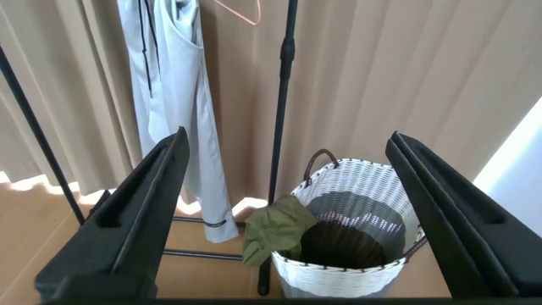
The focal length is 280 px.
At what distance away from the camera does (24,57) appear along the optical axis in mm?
815

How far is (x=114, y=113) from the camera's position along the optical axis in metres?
0.928

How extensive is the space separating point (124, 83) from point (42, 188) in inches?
29.71

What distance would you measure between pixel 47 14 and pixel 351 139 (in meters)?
0.973

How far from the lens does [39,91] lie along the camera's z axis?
89.1 centimetres

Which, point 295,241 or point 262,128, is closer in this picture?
point 295,241

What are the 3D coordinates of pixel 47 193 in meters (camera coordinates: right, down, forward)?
(-1.006, 0.184, 1.231)

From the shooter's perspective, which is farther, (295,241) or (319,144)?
(319,144)

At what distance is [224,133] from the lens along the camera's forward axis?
3.345 feet

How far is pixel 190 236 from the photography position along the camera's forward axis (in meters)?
1.121

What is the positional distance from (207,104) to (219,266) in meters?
0.682

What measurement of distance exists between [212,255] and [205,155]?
539 mm

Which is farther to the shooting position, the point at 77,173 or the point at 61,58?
the point at 77,173

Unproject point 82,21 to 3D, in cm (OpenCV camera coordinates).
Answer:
(-50.5, -35.6, 73.3)

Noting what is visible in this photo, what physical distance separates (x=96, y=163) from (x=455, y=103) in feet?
4.291

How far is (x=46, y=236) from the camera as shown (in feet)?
3.538

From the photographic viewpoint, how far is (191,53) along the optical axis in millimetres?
535

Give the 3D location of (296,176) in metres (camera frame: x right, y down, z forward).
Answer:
(0.115, 0.099, 1.156)

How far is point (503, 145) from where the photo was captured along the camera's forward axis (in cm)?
94.0

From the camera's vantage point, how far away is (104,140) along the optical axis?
0.996m

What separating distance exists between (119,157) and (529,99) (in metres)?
1.393
